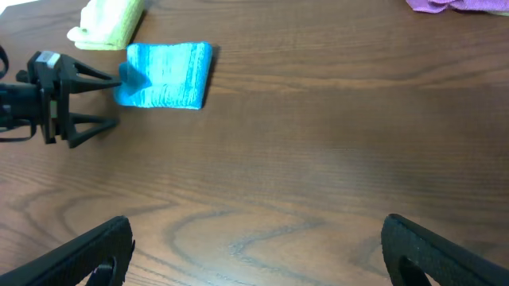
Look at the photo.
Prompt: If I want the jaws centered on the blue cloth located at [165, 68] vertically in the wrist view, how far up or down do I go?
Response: 0.4 centimetres up.

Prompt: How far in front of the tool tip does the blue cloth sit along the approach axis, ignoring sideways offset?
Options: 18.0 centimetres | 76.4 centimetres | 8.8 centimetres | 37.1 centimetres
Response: 37.1 centimetres

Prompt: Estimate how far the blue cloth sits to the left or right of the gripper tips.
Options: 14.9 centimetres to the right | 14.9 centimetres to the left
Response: 14.9 centimetres to the left

